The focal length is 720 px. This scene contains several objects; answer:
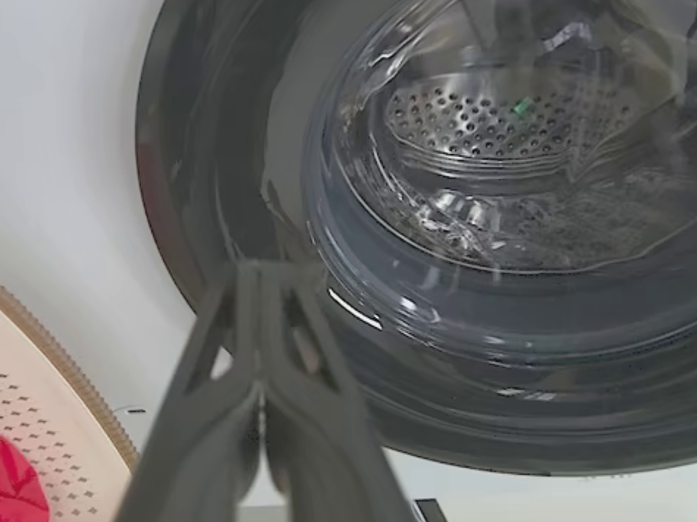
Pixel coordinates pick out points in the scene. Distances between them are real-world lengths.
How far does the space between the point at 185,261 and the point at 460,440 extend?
23.9 cm

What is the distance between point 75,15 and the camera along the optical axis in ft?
1.284

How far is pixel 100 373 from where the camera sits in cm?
61.2

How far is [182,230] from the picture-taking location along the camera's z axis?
0.466 metres

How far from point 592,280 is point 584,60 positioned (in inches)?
6.58

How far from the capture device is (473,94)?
17.45 inches

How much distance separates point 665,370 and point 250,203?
0.295 m

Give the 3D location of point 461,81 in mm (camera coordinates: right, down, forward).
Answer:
(67, -109, 438)

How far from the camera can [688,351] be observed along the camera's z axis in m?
0.503

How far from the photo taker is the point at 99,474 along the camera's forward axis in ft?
1.879

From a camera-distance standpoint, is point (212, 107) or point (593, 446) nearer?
point (212, 107)

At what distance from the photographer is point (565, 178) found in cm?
47.7

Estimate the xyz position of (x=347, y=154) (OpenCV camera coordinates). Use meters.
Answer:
(-0.002, -0.069, 0.466)

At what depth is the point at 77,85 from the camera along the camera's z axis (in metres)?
0.424

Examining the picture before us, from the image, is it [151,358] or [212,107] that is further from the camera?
[151,358]

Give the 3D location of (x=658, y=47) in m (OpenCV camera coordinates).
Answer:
(0.169, -0.118, 0.407)

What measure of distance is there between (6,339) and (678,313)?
45.0 cm

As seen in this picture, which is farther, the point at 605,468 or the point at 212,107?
the point at 605,468

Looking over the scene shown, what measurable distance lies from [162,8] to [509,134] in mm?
225

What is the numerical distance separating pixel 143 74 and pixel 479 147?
0.215 m

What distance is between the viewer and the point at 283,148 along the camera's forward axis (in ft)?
1.442
